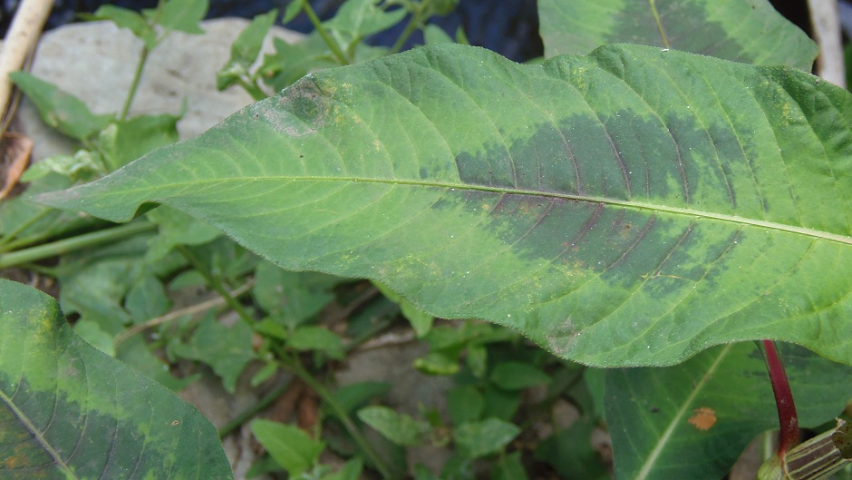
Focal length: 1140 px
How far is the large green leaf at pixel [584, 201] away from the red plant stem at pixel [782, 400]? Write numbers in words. five centimetres
